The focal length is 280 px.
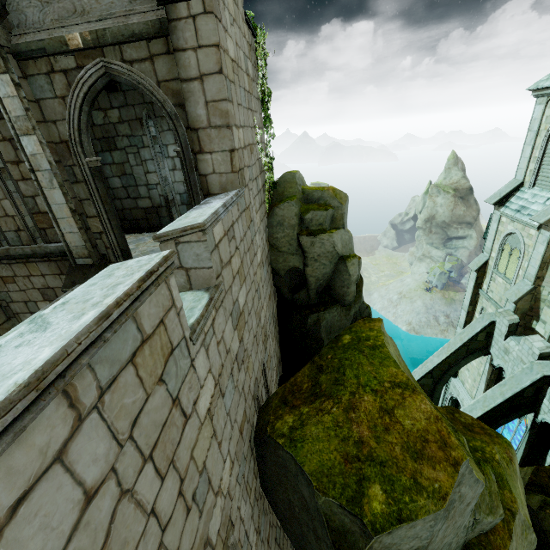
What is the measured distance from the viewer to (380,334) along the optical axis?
18.8 ft

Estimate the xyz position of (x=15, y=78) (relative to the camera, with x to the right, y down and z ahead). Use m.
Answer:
(-4.39, -3.32, 4.64)

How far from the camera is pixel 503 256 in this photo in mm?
18406

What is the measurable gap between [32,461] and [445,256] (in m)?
77.7

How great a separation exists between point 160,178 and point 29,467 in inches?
345

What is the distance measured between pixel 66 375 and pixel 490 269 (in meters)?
24.1

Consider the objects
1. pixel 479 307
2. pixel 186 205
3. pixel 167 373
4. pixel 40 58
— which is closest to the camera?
pixel 167 373

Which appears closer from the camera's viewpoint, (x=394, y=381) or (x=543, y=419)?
(x=394, y=381)

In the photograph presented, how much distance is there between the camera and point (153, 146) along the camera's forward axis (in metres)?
8.23

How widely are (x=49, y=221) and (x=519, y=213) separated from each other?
867 inches

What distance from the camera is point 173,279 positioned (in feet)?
7.97

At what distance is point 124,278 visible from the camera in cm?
205

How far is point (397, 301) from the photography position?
218 feet

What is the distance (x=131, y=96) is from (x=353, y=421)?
31.3 feet

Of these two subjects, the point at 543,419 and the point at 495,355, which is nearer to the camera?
the point at 543,419

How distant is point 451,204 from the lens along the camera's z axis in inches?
2574

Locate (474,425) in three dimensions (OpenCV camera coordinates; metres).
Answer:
(5.63, 4.25, 7.75)

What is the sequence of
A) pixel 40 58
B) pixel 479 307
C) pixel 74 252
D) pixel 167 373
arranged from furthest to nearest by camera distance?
1. pixel 479 307
2. pixel 74 252
3. pixel 40 58
4. pixel 167 373

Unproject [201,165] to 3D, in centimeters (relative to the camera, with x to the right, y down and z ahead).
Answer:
(-129, -193, 484)

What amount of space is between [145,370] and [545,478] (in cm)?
1229

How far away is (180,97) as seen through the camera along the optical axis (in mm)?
4715

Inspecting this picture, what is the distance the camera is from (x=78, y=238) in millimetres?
5957

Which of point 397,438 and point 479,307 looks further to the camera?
point 479,307
